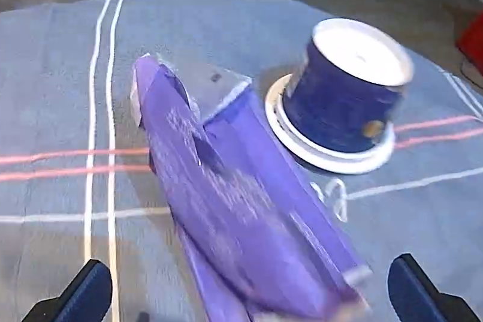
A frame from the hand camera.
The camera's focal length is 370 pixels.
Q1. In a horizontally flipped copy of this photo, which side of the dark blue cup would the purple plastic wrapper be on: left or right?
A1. right

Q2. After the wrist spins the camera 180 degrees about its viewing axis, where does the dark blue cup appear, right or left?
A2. left

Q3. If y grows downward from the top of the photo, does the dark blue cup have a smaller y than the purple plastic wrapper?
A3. yes

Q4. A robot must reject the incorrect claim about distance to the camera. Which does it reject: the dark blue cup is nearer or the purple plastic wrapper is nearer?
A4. the dark blue cup is nearer

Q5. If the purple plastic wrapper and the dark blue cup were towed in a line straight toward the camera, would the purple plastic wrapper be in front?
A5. yes

